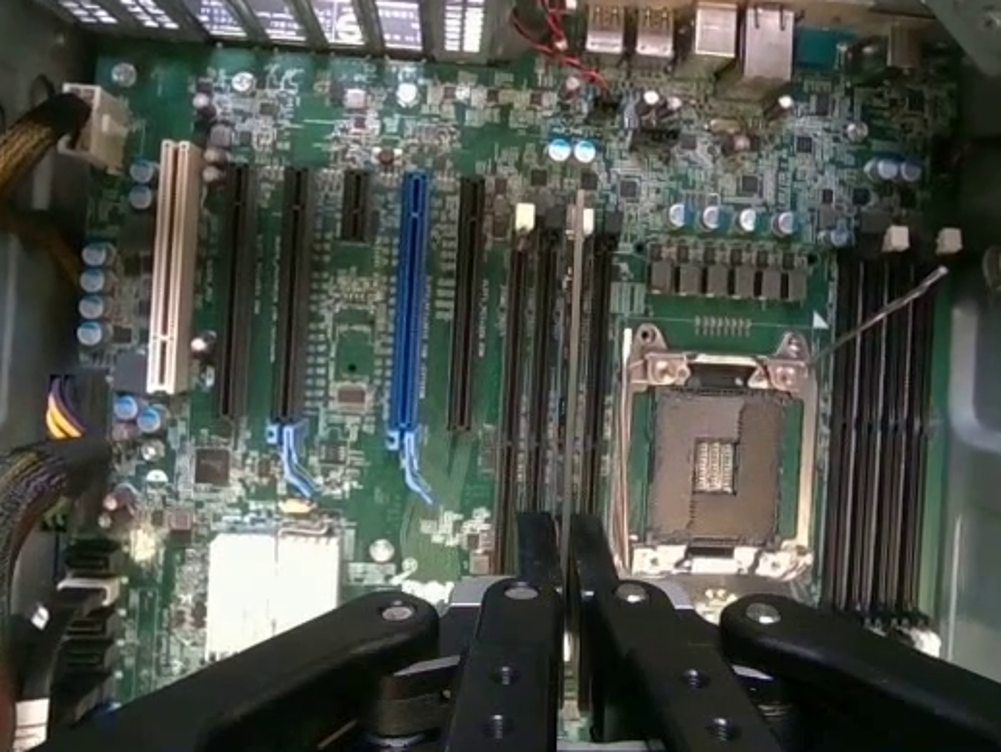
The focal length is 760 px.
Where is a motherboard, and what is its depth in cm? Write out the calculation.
Position in the image: (400, 306)
Edge pixels: (100, 372), (823, 354)
Size in the image = √((823 − 100)² + (372 − 354)²) = 723 px
True size ≈ 26.3 cm
Depth = focal length × true size ÷ size in the image = 760 × 26.3 ÷ 723 = 27.6 cm
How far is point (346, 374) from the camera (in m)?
0.275
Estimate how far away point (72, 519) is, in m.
0.246
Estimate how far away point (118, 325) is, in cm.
26.7
